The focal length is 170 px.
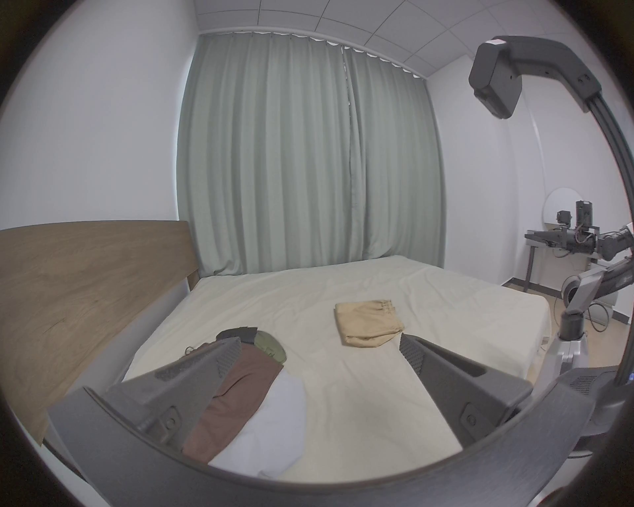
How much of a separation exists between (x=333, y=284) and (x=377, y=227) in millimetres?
889

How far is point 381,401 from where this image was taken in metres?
0.31

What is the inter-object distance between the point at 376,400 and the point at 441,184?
2.42 metres

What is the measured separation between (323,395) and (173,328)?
654 millimetres

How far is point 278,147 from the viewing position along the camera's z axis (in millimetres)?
1266

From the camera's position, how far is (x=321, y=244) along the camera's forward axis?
154.1 cm

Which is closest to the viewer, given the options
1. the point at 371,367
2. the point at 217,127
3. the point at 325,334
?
the point at 371,367

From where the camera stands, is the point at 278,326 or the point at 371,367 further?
the point at 278,326

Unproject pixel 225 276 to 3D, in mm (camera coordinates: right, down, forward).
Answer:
(-737, 180, 1271)

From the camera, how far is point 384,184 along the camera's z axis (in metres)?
1.59

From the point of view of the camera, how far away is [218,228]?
48.40 inches

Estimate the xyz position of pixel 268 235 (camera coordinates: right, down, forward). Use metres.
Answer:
(-0.394, -0.151, 1.381)

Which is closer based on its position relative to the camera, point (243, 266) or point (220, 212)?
point (220, 212)

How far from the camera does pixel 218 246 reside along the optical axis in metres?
1.25

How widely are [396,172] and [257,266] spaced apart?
5.472 ft

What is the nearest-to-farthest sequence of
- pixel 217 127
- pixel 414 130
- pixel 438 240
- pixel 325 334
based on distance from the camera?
pixel 325 334, pixel 217 127, pixel 414 130, pixel 438 240

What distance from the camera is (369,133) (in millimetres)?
1445

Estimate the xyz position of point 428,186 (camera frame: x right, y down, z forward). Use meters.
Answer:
(1.339, -0.805, 1.751)

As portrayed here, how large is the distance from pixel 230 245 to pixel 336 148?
1255mm

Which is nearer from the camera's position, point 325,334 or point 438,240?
point 325,334

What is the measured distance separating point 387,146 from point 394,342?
181.7 cm

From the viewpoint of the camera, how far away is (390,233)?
5.627 feet

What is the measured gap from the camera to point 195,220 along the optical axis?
44.06 inches
